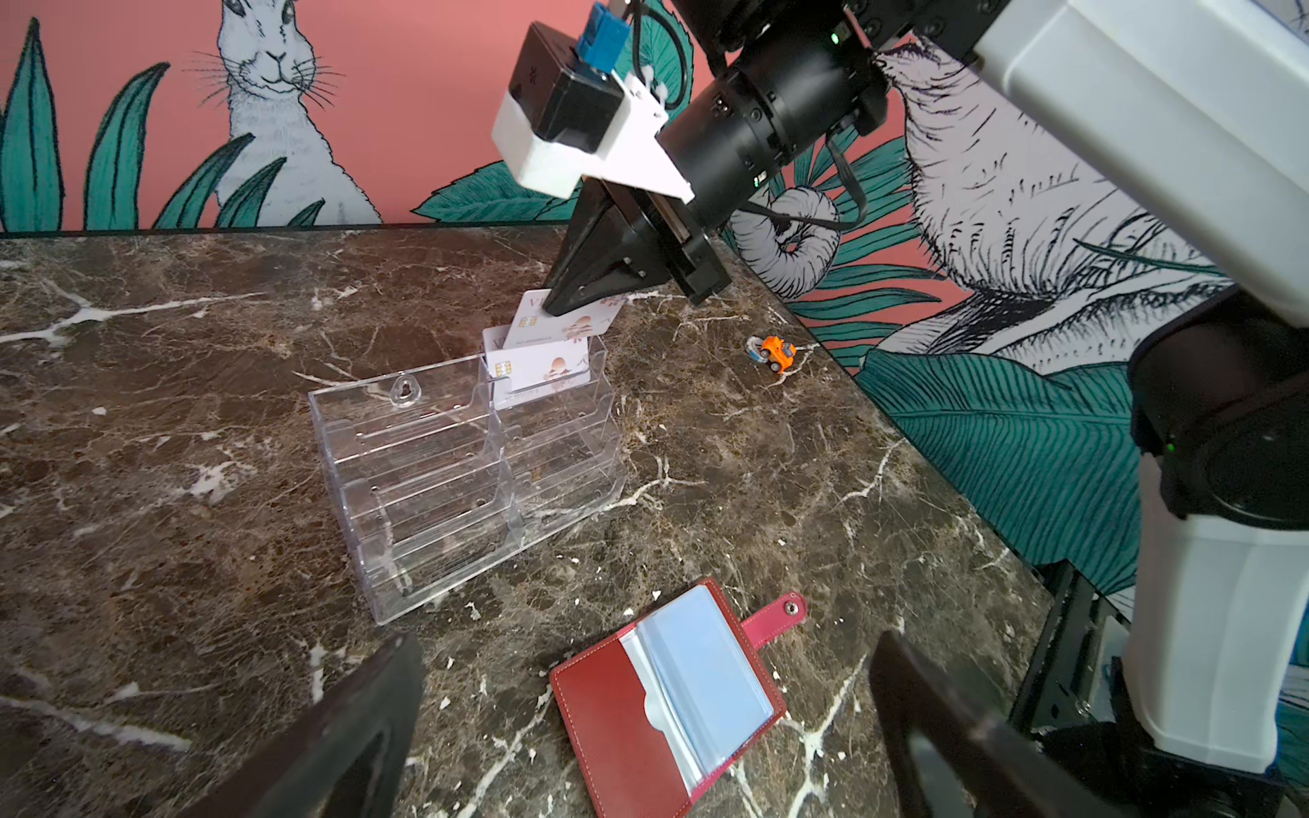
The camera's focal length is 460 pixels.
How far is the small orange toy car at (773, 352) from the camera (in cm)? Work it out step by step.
True size ≈ 6.8 cm
Edge pixels: (748, 339), (793, 363)
Apparent size = √((793 - 748)² + (363 - 339)²) = 51 px
Distance = focal length · true size / apparent size = 460 · 6.8 / 51 = 61.3 cm
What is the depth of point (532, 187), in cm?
18.5
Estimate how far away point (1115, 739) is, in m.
0.36
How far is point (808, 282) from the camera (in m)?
0.80
